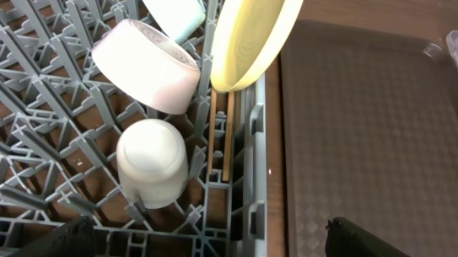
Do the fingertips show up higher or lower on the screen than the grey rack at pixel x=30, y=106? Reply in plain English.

In the picture, the fingertips appear lower than the grey rack at pixel x=30, y=106.

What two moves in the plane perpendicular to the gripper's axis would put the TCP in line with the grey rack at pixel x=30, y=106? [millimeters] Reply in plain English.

It's 213 millimeters to the left and 40 millimeters down.

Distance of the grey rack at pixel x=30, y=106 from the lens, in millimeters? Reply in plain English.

Roughly 328 millimeters from the viewpoint.

